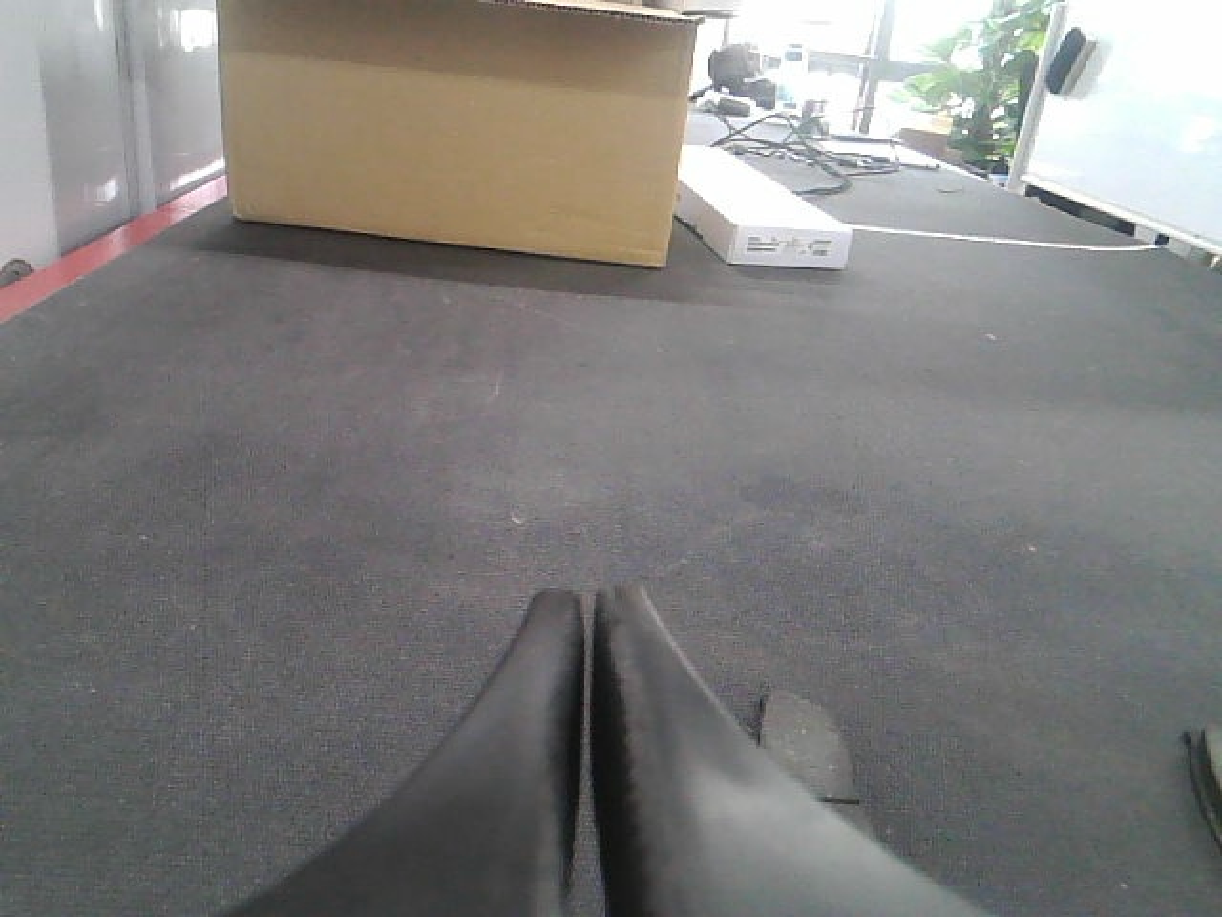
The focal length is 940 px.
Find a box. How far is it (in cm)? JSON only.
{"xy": [516, 125], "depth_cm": 93.5}
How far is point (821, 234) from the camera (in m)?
1.052
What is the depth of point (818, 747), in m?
0.338
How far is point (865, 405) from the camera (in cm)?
68.9
